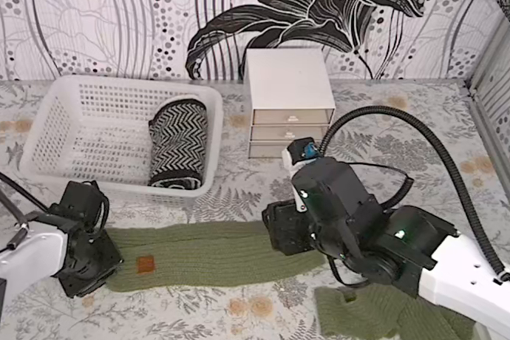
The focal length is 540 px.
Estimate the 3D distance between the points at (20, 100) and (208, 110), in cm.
43.3
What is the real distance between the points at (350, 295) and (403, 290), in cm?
34.8
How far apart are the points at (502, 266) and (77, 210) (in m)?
0.52
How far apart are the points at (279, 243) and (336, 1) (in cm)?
61.0
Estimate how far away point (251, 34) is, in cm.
118.0
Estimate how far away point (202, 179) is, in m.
0.96
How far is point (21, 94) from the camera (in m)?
1.22
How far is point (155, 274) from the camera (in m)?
0.94
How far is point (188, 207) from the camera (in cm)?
102.6
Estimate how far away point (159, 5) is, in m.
1.12
